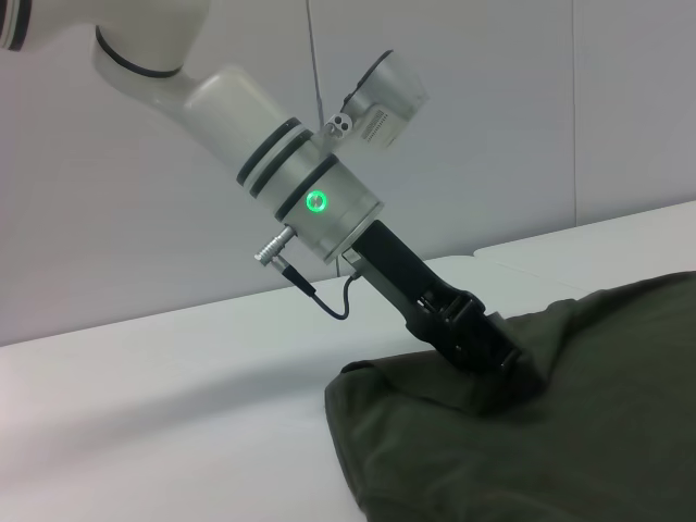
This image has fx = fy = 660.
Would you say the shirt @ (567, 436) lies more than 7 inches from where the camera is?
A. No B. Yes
B.
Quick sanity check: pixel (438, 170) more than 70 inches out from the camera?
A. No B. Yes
A.
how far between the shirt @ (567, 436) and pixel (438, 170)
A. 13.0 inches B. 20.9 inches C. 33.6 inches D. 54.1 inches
B.
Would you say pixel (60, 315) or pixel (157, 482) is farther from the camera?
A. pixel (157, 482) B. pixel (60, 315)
B.
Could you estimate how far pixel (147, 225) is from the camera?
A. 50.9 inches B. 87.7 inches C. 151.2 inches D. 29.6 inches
D.
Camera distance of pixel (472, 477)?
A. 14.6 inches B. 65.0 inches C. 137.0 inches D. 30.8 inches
A.
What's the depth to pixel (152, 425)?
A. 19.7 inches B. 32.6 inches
A.
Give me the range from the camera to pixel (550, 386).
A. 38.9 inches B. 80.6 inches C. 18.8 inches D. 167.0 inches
C.
